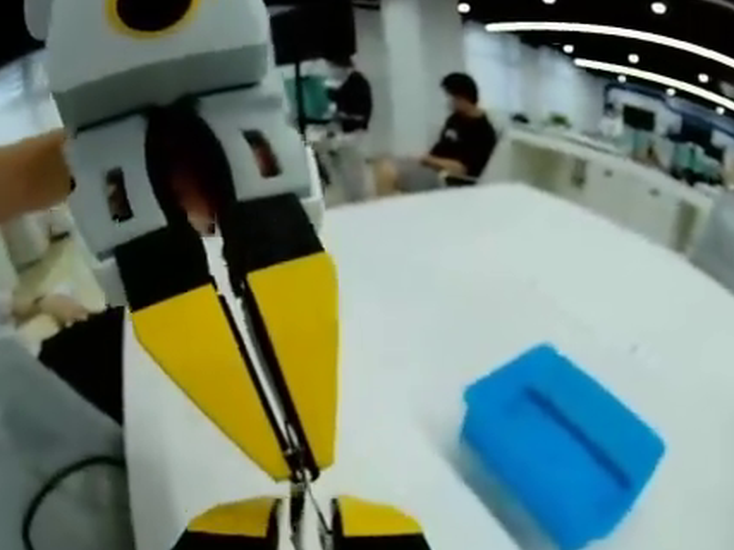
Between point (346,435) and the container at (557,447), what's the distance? 20 cm
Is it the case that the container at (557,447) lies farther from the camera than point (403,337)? nope
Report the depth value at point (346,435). 30 cm
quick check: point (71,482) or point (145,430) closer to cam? point (71,482)
